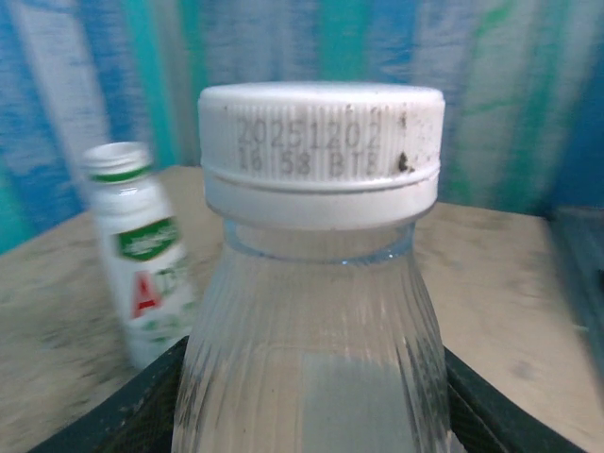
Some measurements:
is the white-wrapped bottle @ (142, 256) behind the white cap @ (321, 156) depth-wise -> yes
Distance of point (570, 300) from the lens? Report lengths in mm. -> approx. 408 millimetres
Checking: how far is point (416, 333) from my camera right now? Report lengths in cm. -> approx. 6.9 centimetres
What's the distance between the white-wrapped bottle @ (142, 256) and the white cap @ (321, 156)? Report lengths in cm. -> approx. 25.3 centimetres
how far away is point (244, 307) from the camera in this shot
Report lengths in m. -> approx. 0.065 metres
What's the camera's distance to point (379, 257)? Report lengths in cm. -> approx. 6.4 centimetres
